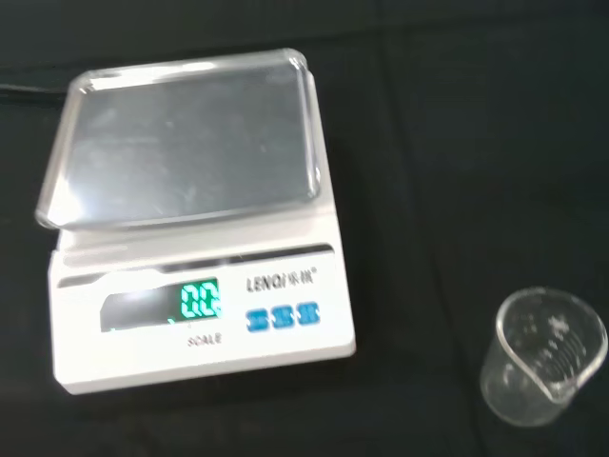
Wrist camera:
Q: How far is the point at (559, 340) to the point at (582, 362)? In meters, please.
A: About 0.027 meters apart.
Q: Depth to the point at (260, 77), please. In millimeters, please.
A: Roughly 450 millimeters from the viewpoint.
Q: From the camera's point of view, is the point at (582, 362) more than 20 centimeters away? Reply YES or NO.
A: YES
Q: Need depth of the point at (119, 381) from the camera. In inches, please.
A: About 14.3 inches.
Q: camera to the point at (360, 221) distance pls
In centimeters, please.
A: Maybe 44.4 centimeters.
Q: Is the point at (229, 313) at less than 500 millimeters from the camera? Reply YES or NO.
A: YES
